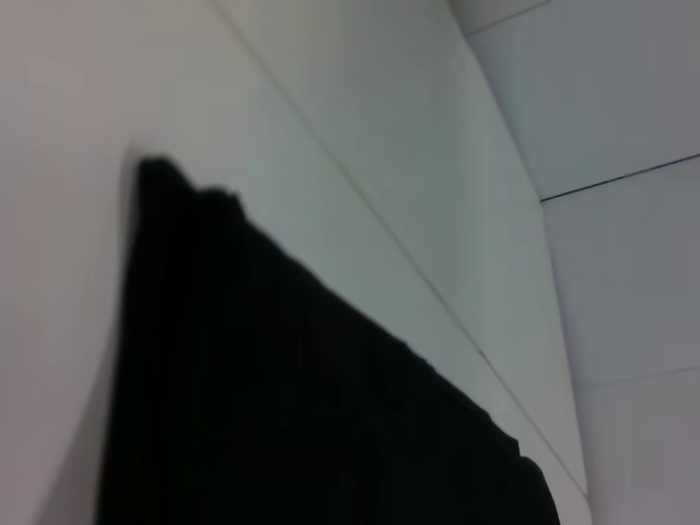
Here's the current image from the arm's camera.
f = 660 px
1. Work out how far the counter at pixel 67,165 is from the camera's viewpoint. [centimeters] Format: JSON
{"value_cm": 22.8}
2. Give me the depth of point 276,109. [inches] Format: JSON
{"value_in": 14.9}
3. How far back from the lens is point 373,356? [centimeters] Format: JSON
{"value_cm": 39.4}
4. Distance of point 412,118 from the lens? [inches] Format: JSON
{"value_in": 24.5}
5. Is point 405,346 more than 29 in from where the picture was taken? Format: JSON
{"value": false}
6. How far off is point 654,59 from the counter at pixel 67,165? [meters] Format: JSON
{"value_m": 0.987}
